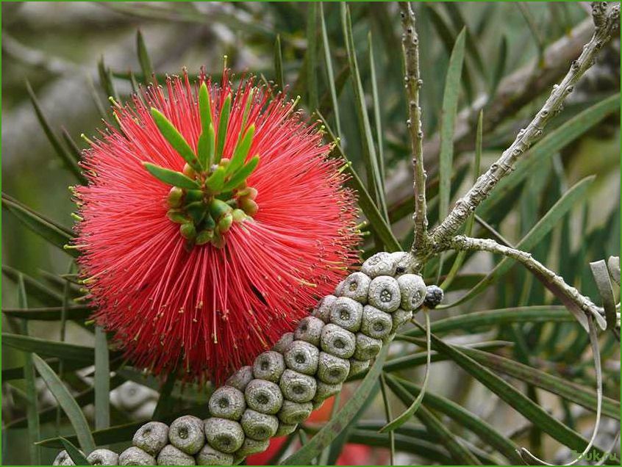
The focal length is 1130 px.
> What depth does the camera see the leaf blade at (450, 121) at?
The depth is 24.1 cm.
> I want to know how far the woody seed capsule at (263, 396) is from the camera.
Looks like 20.0 cm.
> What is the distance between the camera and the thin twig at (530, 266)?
I'd estimate 20.9 cm.
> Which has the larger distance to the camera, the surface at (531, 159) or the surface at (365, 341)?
Probably the surface at (531, 159).
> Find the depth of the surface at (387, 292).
The depth is 20.2 cm.
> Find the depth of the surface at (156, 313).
Depth: 21.0 cm.
